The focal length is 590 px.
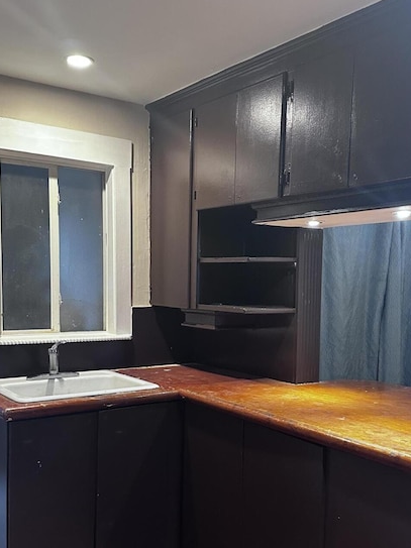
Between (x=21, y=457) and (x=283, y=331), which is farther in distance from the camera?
(x=283, y=331)

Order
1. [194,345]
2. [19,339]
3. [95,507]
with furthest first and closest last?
[194,345] → [19,339] → [95,507]

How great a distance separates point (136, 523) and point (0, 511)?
556mm

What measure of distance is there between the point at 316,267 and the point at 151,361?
104 cm

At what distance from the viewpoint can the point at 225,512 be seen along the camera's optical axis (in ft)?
7.39

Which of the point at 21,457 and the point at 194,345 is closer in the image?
the point at 21,457

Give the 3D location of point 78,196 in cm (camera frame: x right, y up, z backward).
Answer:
(-64, 39, -304)

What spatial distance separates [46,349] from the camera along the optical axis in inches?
112

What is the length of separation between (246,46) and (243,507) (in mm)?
1789

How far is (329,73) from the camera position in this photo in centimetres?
221

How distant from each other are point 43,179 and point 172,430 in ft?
4.48

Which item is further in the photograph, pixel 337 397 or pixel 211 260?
pixel 211 260

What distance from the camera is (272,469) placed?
2.02m

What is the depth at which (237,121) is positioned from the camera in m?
2.68

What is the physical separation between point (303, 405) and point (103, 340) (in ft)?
4.00

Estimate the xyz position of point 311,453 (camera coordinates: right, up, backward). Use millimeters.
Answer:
(342, -579, -1860)

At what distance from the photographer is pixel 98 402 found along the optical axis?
2316 millimetres

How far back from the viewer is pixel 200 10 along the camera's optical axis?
2.09m

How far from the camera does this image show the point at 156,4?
2.05 meters

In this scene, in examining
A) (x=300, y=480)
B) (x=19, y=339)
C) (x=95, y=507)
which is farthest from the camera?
(x=19, y=339)

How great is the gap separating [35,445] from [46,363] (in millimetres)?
692

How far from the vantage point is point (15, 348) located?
276 centimetres

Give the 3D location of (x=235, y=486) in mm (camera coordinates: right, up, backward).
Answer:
(116, -814, -2203)
